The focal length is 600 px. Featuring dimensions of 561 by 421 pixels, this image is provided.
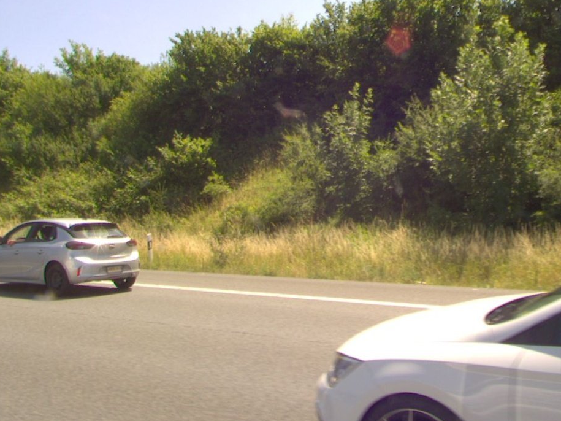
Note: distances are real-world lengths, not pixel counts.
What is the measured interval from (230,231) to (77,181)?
45.4ft

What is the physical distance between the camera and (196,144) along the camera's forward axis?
27176 mm

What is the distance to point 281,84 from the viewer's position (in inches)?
1206

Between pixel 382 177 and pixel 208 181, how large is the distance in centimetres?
937

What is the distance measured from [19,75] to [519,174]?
39553 millimetres

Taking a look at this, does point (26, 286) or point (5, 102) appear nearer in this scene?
point (26, 286)

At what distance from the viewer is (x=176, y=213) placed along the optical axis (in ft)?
85.5

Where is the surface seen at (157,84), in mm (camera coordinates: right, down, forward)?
(-6378, -6413, 32719)

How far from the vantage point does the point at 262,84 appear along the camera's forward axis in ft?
98.1

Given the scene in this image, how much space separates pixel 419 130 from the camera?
20.2 meters

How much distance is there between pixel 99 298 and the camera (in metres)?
11.5

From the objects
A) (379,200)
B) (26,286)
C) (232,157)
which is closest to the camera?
(26,286)

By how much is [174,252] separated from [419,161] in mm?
8264

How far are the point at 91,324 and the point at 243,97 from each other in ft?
74.5

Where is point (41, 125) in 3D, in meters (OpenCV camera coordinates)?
(-14.19, -4.91, 38.04)

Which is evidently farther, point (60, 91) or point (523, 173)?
point (60, 91)

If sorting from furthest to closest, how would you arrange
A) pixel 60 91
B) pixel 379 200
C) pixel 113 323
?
pixel 60 91
pixel 379 200
pixel 113 323

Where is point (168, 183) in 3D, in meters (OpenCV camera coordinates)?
(-4.84, -1.14, 27.20)

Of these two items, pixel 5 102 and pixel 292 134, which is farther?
pixel 5 102

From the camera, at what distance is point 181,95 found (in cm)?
3152

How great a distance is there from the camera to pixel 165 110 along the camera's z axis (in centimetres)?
3205

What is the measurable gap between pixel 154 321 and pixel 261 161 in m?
19.5

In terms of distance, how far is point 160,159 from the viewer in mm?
27704
